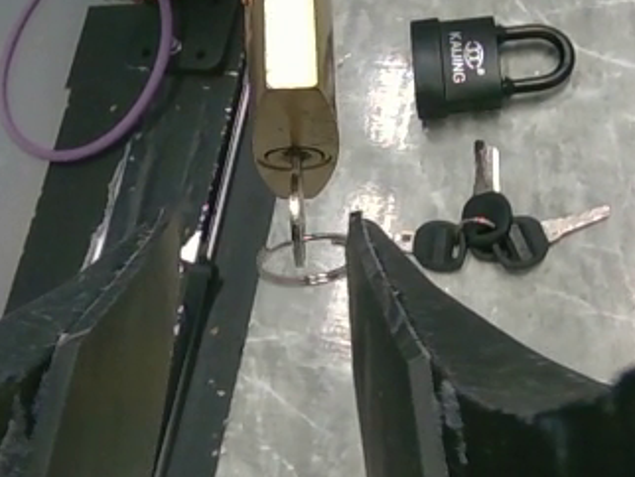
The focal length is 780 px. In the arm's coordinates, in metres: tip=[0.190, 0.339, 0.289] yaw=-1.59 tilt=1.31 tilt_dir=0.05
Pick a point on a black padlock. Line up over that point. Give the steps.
Black padlock: at (458, 71)
Going straight down, the gripper lands at: (429, 397)
Gap right in the picture: about 0.031 m
Gap up in the picture: about 0.167 m
Picture right, in the arm's axes = (cos(yaw), sin(yaw)) = (cos(-1.59), sin(-1.59)) = (-0.019, -1.000)
Picture up, in the arm's axes = (-sin(yaw), cos(yaw)) = (1.000, -0.019)
Move = gap right * picture right + gap up * picture up = 0.031 * (-0.019, -1.000) + 0.167 * (1.000, -0.019) = (0.166, -0.034) m
New position = tip + move = (0.190, 0.339) + (0.166, -0.034) = (0.356, 0.305) m
Length of the move = sqrt(0.166^2 + (-0.034)^2) = 0.169 m
Lined up to begin with (within 0.02 m)? 0.169 >= 0.02, so no
